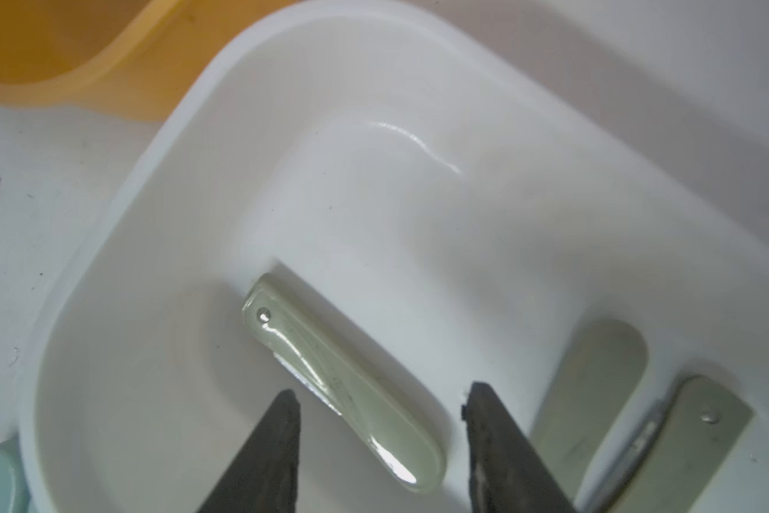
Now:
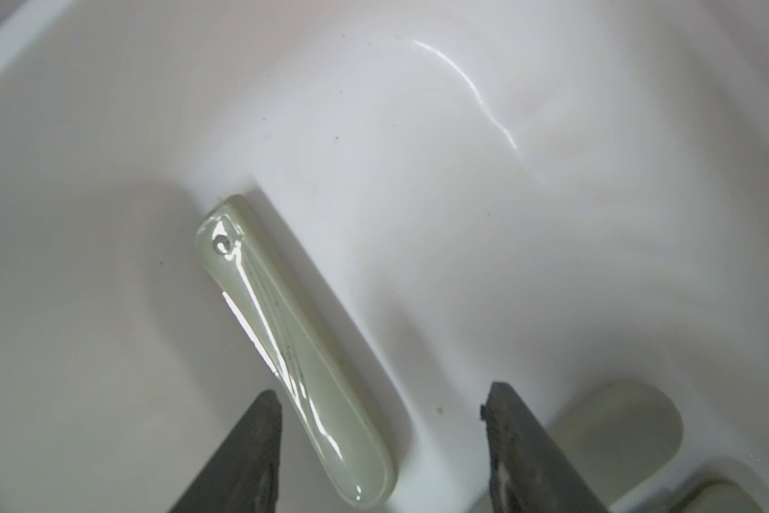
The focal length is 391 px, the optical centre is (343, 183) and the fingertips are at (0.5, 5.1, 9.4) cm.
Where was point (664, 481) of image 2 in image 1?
[652, 393]
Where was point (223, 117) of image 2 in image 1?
[242, 218]
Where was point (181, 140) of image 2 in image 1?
[215, 245]
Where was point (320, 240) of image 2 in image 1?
[338, 288]
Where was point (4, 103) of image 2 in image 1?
[107, 254]
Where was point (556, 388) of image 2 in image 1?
[552, 342]
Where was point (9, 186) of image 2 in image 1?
[111, 312]
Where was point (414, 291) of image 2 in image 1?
[419, 304]
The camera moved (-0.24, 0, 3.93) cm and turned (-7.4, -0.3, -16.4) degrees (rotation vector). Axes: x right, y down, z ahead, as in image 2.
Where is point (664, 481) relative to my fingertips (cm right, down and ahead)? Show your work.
Same point in image 1: (652, 393)
Lens distortion: small
With the camera's turn undone = (652, 393) rotated by (7.4, 0.3, 16.4) degrees = (573, 405)
Shift in x = 573 − 664 = -91 px
Pixels from centre = 573 − 343 = 230 px
Depth = (focal length × move right − pixels from centre × move ahead) / shift = (391 × (-0.24) − 230 × 3.93) / (-91) = (-93.84 − 903.9) / (-91) = -997.74 / (-91) = 11.0 cm
Right of the camera ≈ 9.1 cm
Down from the camera ≈ 7.8 cm
Offset = (right, down, depth) − fingertips = (9.1, 7.8, 11.0) − (0.5, 5.1, 9.4) = (8.6, 2.7, 1.6) cm
Between the fingers? no
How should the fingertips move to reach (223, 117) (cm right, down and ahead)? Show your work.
Same point in image 1: (242, 218)
Lens distortion: small, but non-square pixels can throw off triangulation
Estimated depth ≈ 12.9 cm
Right of the camera ≈ -4.0 cm
Down from the camera ≈ -2.0 cm
Offset = (right, down, depth) − fingertips = (-4.0, -2.0, 12.9) − (0.5, 5.1, 9.4) = (-4.5, -7.1, 3.5) cm
Between the fingers? no
